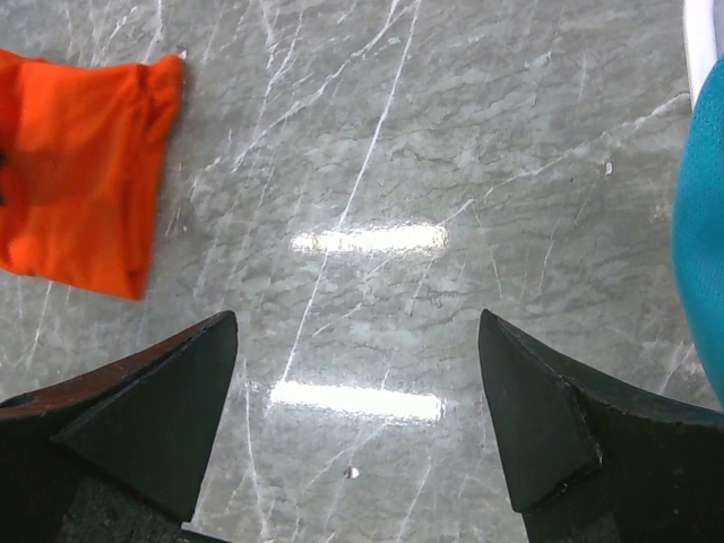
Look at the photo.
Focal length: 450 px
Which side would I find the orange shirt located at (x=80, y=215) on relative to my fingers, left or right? The answer is left.
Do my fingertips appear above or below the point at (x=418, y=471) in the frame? In the frame, the fingertips are above the point at (x=418, y=471).
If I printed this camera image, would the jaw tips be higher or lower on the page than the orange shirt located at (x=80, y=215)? The jaw tips are lower in the camera image.
